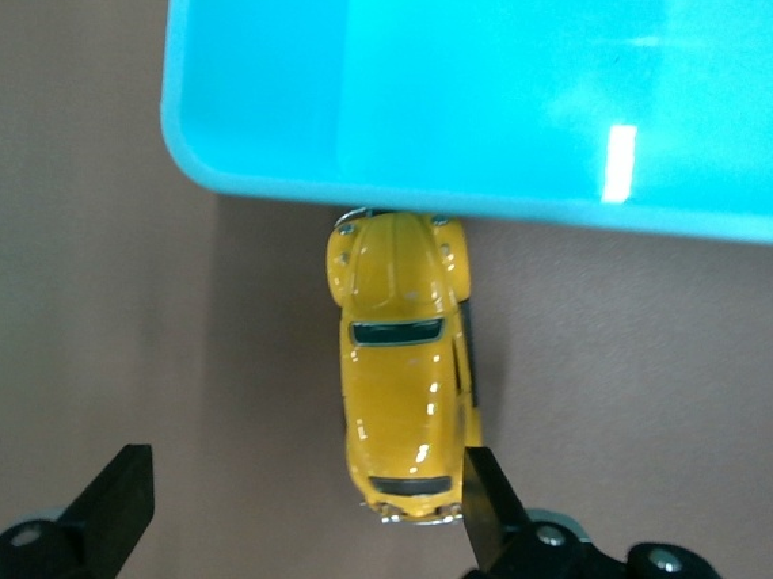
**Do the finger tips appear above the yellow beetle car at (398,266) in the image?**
no

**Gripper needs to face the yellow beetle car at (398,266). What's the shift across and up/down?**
2.7 centimetres right / 6.0 centimetres up

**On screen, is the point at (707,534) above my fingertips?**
no

